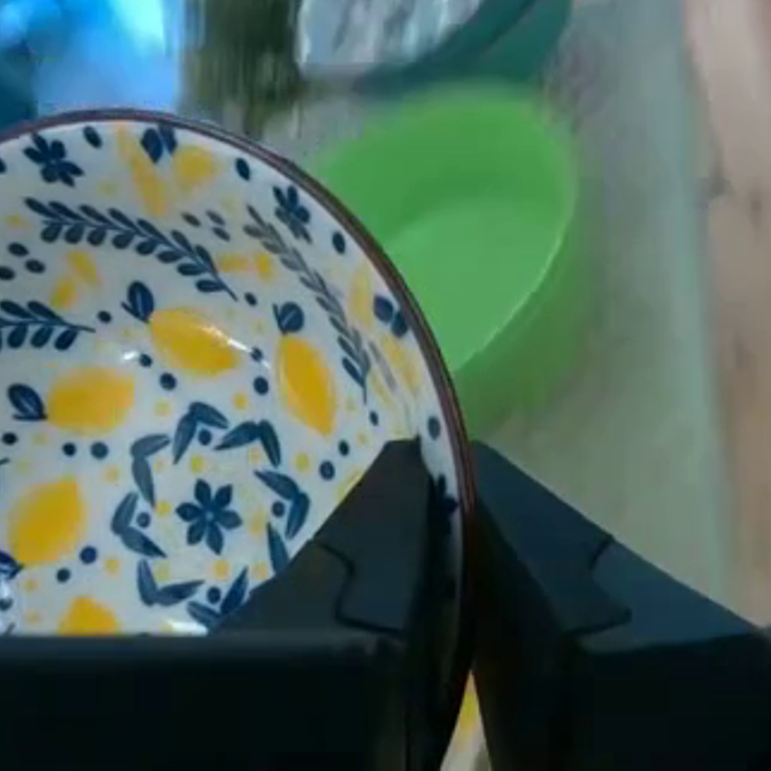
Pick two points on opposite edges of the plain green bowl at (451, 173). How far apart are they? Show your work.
True size ~ 10.3 cm
Opposite edges: (409, 98), (569, 362)
Size in pixels = sqrt((569 - 409)**2 + (362 - 98)**2) = 309 px
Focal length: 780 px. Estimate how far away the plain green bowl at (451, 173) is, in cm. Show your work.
Distance = focal length * true size / size in pixels = 780 * 10.3 / 309 = 26.0 cm
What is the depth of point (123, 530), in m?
0.145
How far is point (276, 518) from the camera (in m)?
0.136
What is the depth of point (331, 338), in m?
0.125
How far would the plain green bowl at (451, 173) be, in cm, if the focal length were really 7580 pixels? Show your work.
Distance = focal length * true size / size in pixels = 7580 * 10.3 / 309 = 252.7 cm
